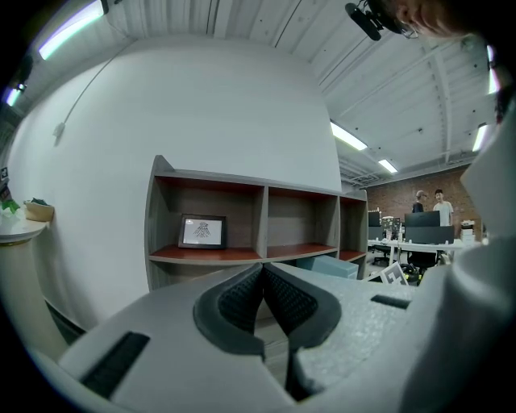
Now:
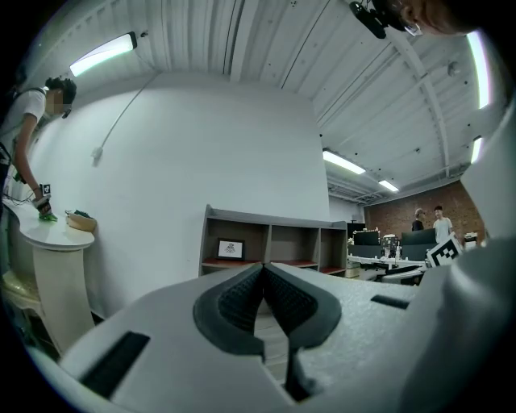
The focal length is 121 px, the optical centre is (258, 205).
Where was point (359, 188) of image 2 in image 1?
[356, 168]
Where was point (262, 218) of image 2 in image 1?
[252, 180]
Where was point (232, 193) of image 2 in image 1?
[206, 146]
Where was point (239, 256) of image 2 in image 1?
[218, 242]
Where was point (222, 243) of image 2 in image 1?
[189, 222]
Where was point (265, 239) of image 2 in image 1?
[258, 215]
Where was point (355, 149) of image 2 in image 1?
[356, 123]
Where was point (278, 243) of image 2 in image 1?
[278, 220]
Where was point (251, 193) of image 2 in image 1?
[236, 146]
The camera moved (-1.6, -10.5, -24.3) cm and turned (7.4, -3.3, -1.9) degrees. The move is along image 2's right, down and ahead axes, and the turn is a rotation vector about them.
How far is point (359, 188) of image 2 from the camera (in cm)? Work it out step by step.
Same point in image 1: (356, 168)
Lens distortion: too large to triangulate
Estimated depth: about 329.4 cm
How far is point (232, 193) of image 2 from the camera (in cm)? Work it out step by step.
Same point in image 1: (206, 146)
Lens distortion: too large to triangulate
Estimated depth: about 70.3 cm
